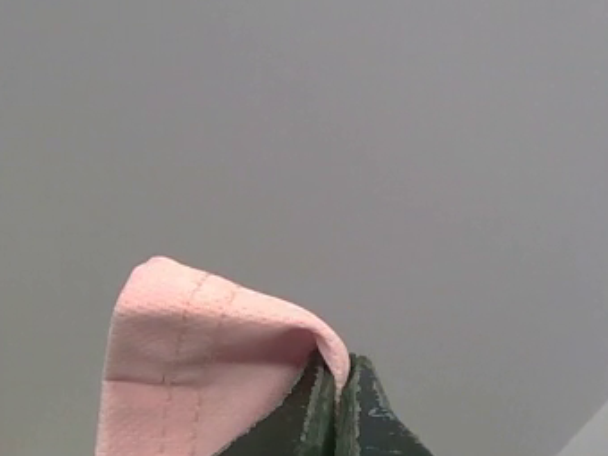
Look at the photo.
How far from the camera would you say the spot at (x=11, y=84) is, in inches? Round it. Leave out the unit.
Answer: 19
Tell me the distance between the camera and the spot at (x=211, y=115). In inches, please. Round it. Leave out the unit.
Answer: 20
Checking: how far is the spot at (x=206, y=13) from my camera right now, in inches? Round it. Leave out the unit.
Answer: 19
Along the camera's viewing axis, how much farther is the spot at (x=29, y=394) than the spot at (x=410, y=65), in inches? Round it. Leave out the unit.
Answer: 4
